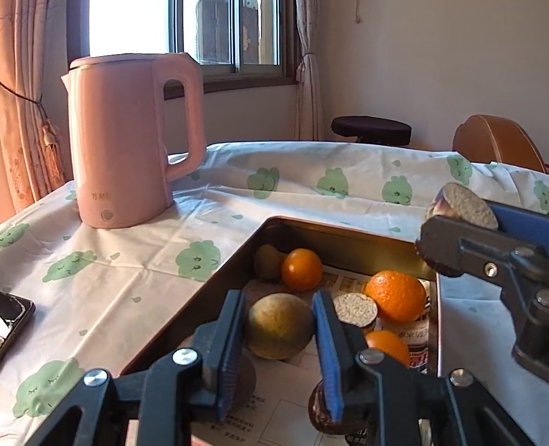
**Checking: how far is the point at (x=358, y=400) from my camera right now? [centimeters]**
6.6 cm

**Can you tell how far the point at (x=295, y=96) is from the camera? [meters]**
2.256 m

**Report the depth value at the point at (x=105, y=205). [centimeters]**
32.9 cm

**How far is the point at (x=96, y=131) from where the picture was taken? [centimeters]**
29.3 cm

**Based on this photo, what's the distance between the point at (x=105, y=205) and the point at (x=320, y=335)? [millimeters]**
328 mm

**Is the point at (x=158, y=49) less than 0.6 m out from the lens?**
No

